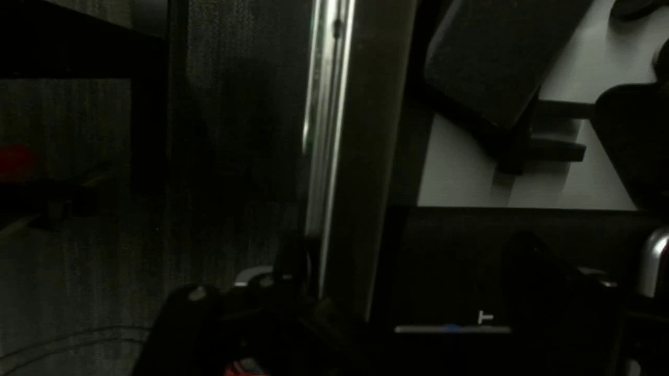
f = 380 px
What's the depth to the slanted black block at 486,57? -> ~6.6 inches
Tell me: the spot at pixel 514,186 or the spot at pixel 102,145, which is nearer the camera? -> The spot at pixel 514,186
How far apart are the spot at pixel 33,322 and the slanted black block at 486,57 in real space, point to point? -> ~50.3 inches
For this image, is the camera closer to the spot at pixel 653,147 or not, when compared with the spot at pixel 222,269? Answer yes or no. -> Yes
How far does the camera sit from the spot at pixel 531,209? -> ~7.5 inches
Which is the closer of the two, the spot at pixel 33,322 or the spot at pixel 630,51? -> The spot at pixel 630,51
